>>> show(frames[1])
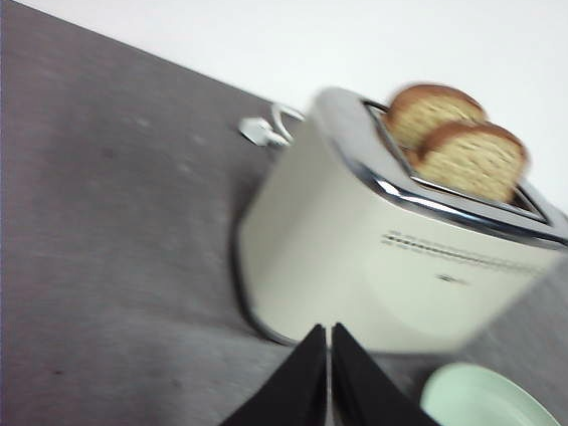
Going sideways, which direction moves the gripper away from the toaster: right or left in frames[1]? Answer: left
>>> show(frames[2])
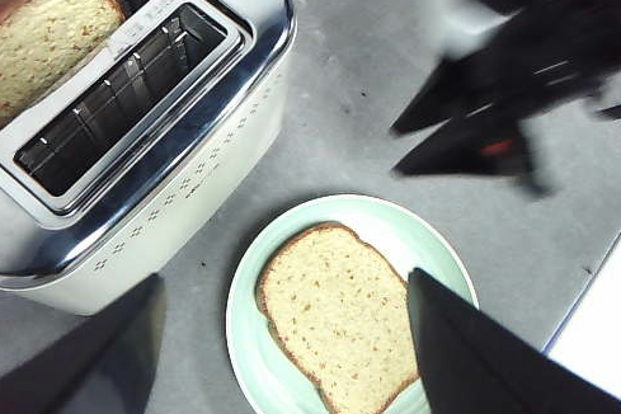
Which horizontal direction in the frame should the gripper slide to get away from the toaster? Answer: right
